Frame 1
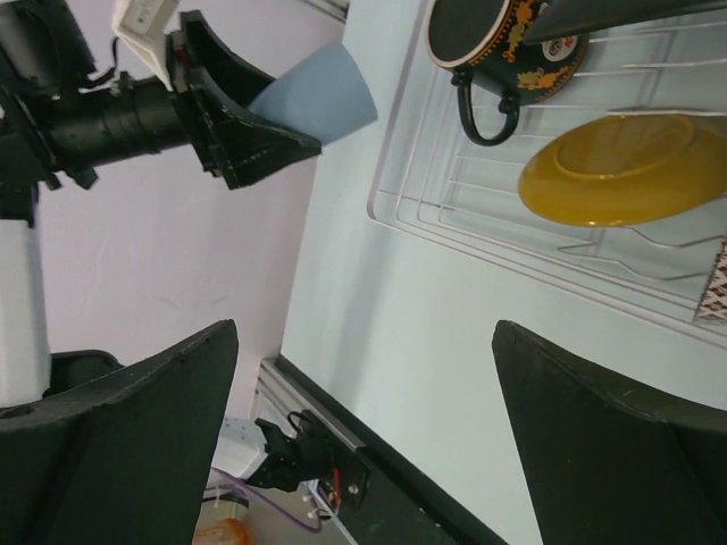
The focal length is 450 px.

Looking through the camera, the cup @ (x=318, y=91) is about 14.5 inches away.
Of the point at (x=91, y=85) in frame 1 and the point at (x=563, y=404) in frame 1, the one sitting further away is the point at (x=91, y=85) in frame 1.
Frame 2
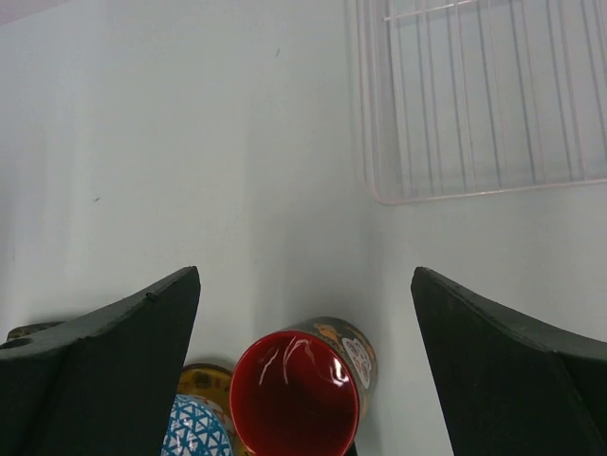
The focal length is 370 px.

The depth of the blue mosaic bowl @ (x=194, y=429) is 13.3 inches.
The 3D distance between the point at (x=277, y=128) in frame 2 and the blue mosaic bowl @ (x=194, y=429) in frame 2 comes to 12.8 inches.
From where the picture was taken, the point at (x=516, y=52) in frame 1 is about 15.0 inches away.
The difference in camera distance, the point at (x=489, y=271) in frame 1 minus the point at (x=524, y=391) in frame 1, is 14.9 inches.
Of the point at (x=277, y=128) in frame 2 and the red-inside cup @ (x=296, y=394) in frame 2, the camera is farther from the point at (x=277, y=128) in frame 2.
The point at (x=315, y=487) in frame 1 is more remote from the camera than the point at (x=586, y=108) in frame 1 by 11.9 inches.
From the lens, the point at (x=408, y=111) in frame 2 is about 15.4 inches away.
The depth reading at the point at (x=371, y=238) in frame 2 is 15.2 inches.
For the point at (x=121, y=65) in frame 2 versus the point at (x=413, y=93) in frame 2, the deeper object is the point at (x=121, y=65) in frame 2.
